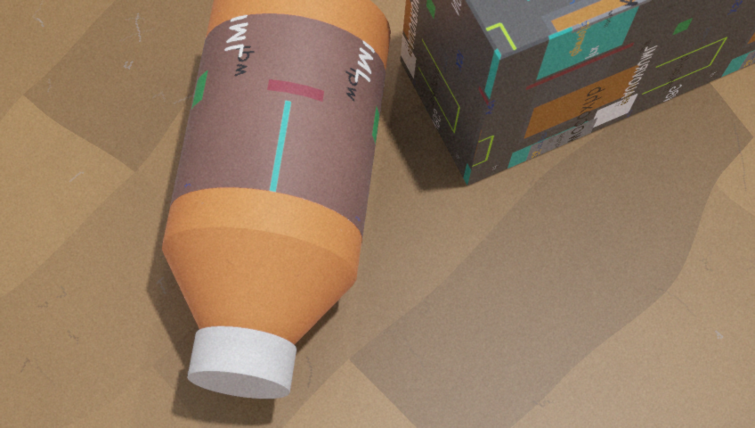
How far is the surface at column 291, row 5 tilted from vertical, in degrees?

90 degrees.

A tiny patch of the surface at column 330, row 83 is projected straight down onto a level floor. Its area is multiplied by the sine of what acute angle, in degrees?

60 degrees.

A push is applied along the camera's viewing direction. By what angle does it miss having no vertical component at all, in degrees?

68 degrees.

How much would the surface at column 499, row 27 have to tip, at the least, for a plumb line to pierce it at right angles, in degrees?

0 degrees.

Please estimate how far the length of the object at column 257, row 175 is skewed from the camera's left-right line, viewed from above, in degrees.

83 degrees.

